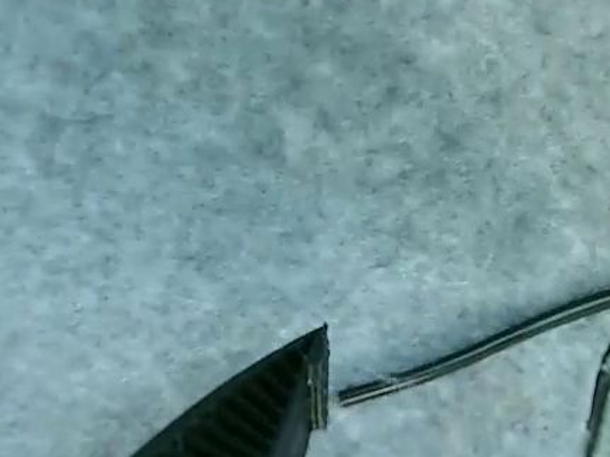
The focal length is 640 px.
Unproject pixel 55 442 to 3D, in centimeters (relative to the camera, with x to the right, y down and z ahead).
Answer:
(-5.0, 4.3, 13.1)

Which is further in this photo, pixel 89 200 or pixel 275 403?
pixel 89 200

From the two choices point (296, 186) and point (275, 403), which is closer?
point (275, 403)

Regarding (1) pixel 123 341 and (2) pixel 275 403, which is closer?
(2) pixel 275 403

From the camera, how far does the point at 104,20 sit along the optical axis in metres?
0.127

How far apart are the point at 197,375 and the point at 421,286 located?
0.166 ft

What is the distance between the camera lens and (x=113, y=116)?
0.128 meters

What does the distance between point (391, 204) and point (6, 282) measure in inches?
3.06

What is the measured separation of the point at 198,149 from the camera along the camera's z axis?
13.0 cm

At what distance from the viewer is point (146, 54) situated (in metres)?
0.128

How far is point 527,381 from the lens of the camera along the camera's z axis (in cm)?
13.9

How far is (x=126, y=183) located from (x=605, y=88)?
0.335ft

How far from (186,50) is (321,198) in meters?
0.039

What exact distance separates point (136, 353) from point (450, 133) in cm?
7.9

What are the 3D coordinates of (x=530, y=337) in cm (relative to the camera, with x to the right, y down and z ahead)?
(5.0, 2.4, 13.8)

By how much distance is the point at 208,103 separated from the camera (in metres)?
0.130

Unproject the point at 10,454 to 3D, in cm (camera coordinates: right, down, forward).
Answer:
(-5.9, 4.5, 13.1)

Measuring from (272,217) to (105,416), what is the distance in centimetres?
5.3

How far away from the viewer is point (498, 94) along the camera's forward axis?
13.4 cm

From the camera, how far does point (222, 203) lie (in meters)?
0.132

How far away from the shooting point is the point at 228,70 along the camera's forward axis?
0.130 meters
